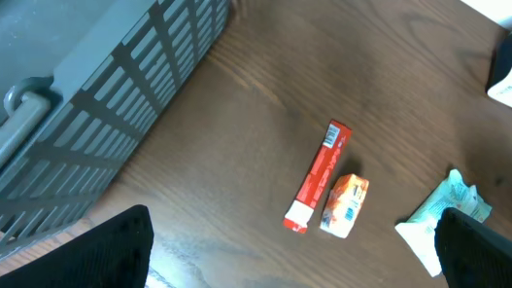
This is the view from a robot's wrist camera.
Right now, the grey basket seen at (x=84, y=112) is 0.184m from the gripper tips.
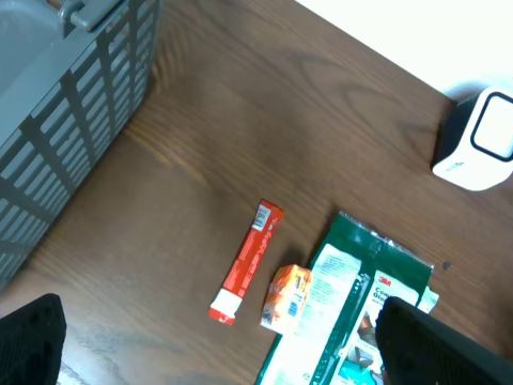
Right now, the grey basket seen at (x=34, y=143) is 0.191m from the gripper tips.
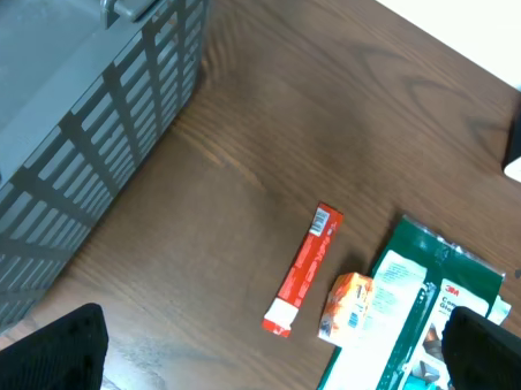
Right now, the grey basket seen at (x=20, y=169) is 0.165m from the gripper tips.
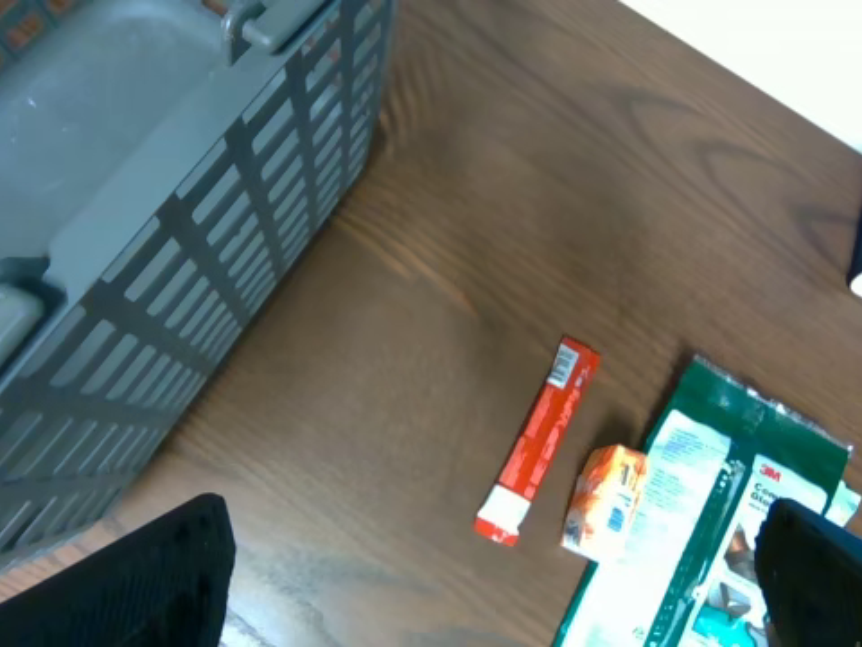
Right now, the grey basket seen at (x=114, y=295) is 0.176m from the gripper tips.
